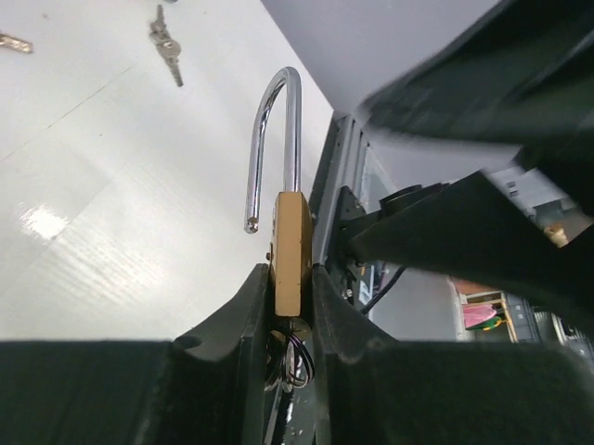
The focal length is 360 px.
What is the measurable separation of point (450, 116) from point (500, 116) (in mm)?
11

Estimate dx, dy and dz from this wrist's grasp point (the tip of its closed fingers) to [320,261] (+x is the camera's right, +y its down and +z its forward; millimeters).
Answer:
(30, 23, 294)

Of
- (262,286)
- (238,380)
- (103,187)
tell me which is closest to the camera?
(238,380)

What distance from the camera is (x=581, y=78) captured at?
85 mm

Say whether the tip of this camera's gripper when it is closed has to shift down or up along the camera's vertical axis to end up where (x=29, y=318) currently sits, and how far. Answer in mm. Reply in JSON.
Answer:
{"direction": "down", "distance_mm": 30}

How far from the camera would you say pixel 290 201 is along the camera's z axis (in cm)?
12.9

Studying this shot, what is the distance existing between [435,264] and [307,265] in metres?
0.061

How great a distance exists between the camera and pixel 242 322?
89 millimetres

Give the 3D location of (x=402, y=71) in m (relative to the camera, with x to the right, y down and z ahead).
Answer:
(0.181, -0.274, 0.630)

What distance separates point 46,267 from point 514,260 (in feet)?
0.793

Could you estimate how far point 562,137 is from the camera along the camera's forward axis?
8.3cm

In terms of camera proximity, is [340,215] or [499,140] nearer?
[499,140]

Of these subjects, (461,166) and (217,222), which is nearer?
(217,222)

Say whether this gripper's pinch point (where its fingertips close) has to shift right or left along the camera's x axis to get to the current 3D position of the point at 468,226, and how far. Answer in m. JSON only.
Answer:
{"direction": "right", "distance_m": 0.081}

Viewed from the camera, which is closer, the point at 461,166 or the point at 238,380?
the point at 238,380

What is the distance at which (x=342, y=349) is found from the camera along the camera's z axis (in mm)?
70

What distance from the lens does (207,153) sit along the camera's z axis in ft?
1.128

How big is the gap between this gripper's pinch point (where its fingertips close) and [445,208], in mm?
81

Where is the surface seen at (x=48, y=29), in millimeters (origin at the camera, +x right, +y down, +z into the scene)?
(-176, -140, 251)

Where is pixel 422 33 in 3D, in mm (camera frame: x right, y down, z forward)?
(201, -316, 582)

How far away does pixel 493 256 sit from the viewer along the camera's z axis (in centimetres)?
15.4

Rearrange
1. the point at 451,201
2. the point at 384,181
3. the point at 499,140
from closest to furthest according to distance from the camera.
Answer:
the point at 499,140
the point at 451,201
the point at 384,181

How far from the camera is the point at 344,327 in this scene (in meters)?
0.085

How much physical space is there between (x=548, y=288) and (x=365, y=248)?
7.6 cm

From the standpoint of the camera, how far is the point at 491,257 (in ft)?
0.506

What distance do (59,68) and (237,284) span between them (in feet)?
0.688

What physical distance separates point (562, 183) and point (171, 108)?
0.980ft
